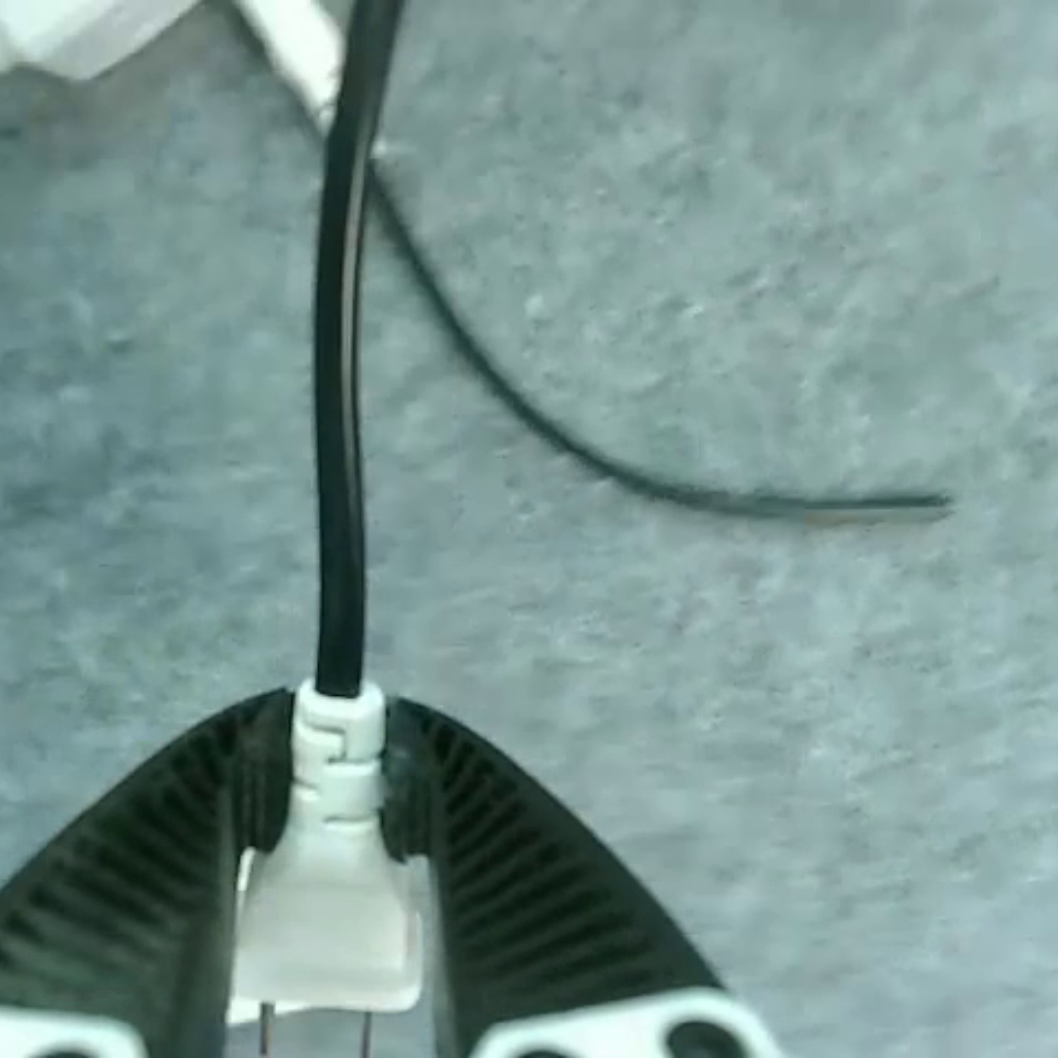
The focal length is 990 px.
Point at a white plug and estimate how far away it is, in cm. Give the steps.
Pixel: (329, 909)
Edges: (326, 1008), (344, 700)
Size in pixels = √((344 − 326)² + (1008 − 700)²) = 309 px
Real size ≈ 3.6 cm
Depth = focal length × real size / size in pixels = 990 × 3.6 / 309 = 11.5 cm
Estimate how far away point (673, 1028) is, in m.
0.08
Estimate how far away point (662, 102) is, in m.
0.17
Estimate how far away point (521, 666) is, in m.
0.19
